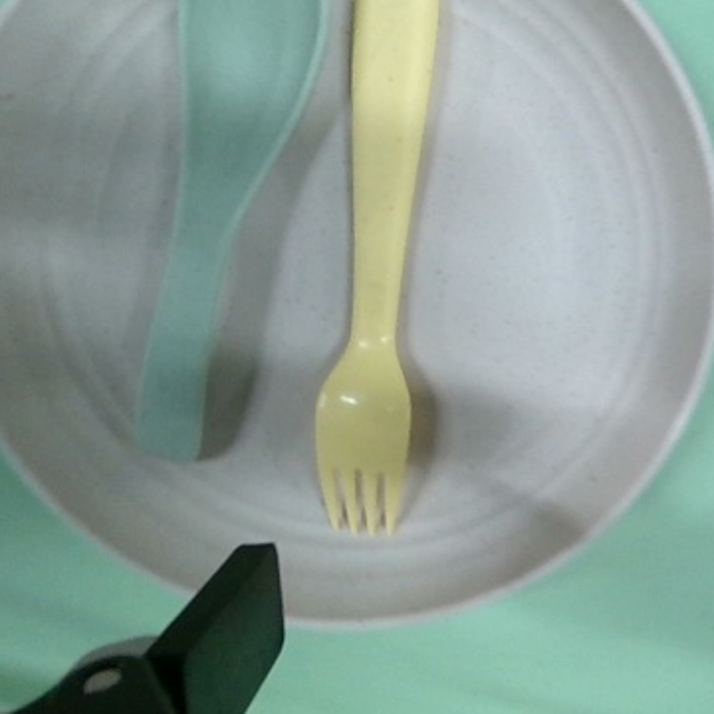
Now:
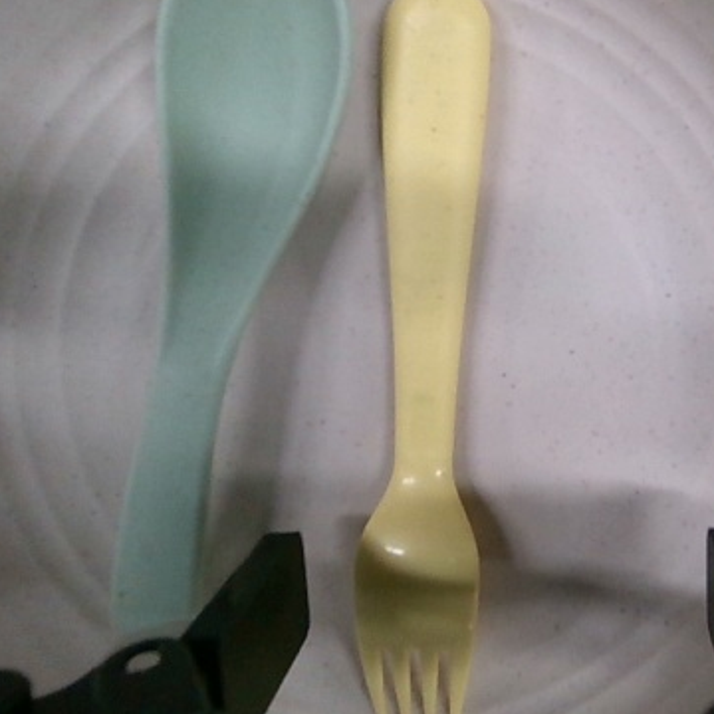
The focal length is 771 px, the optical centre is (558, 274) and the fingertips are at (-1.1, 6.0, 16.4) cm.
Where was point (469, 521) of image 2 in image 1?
[405, 380]
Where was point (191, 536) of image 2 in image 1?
[195, 387]
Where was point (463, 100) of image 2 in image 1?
[413, 57]
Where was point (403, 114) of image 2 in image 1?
[367, 65]
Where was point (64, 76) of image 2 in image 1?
[105, 20]
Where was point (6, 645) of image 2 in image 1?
[58, 447]
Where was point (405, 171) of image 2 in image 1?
[367, 110]
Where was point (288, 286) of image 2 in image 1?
[275, 194]
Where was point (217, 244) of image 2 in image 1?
[221, 158]
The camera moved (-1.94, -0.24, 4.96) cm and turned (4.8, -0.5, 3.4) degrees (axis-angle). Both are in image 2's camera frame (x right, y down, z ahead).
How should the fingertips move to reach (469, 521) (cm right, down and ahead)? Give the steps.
In image 1: (405, 380)
Lens distortion: small
Without the rotation = (405, 380) rotated by (-4.8, 0.5, -3.4) degrees = (418, 455)
Disparity in y = 455 - 521 = -66 px
Pixels from centre = 455 - 274 = 181 px
Depth = (focal length · move down - pixels from centre · move ahead) / disparity = (771 · (-0.24) - 181 · 4.96) / (-66) = (-185.04 - 897.76) / (-66) = -1082.8 / (-66) = 16.4 cm
Right of the camera = (x - centre x) · depth / focal length = (469 - 558) · 16.4 / 771 = -1.9 cm
Down from the camera = (y - centre y) · depth / focal length = (521 - 274) · 16.4 / 771 = 5.3 cm
Offset = (right, down, depth) - fingertips = (-1.9, 5.3, 16.4) - (-1.1, 6.0, 16.4) = (-0.8, -0.7, 0.0) cm
Is that point where the fingertips would close? yes
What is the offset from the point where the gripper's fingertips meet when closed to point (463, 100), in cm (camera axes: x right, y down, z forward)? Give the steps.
In image 1: (413, 57)
Lens distortion: small
Without the rotation = (413, 57) rotated by (-4.8, 0.5, -3.4) degrees = (412, 134)
Disparity in x = 412 - 463 = -51 px
Pixels from centre = 412 - 558 = -146 px
Depth = (focal length · move right - pixels from centre · move ahead) / disparity = (771 · (-1.94) - (-146) · 4.96) / (-51) = (-1495.74 - (-724.16)) / (-51) = -771.58 / (-51) = 15.1 cm
Right of the camera = (x - centre x) · depth / focal length = (463 - 558) · 15.1 / 771 = -1.9 cm
Down from the camera = (y - centre y) · depth / focal length = (100 - 274) · 15.1 / 771 = -3.4 cm
Offset = (right, down, depth) - fingertips = (-1.9, -3.4, 15.1) - (-1.1, 6.0, 16.4) = (-0.8, -9.4, -1.3) cm
Is that point where the fingertips would close? no
